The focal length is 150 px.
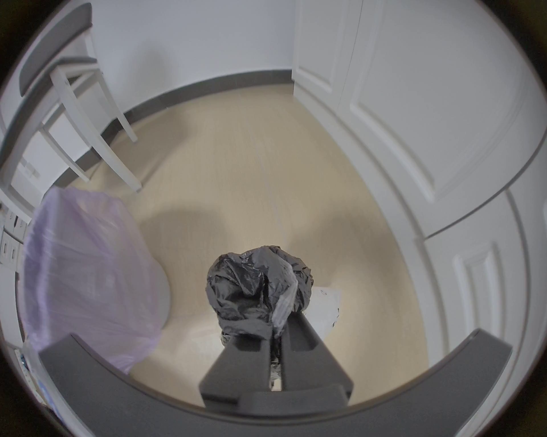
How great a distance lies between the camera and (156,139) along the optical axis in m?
0.45

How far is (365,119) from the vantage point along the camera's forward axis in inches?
10.22

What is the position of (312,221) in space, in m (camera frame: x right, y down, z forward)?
(0.084, 0.005, 0.305)

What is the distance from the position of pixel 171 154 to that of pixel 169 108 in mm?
490

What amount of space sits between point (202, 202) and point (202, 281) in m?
0.18

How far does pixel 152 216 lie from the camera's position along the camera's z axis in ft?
1.00

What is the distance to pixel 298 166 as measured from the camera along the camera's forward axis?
371mm

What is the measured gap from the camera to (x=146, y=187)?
13.57 inches

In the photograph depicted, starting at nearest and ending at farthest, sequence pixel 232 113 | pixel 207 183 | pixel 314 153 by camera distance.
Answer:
pixel 207 183 < pixel 314 153 < pixel 232 113

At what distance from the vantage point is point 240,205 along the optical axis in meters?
0.32

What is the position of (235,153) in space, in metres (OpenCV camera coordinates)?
(-0.106, -0.187, 0.391)

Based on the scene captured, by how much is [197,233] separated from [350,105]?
0.48 m

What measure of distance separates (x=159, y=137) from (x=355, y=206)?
0.73m

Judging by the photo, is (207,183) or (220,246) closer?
(220,246)

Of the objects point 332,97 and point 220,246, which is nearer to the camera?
point 220,246

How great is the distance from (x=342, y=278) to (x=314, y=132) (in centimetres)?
44.5

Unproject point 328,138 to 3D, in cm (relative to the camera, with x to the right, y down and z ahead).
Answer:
(18.3, -26.9, 43.1)

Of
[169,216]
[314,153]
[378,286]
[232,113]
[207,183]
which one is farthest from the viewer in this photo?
[232,113]

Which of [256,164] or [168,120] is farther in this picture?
[168,120]

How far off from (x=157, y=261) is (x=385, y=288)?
0.49m

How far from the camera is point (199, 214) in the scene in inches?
12.17

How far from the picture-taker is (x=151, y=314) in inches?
8.17

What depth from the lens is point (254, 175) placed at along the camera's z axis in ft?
1.17
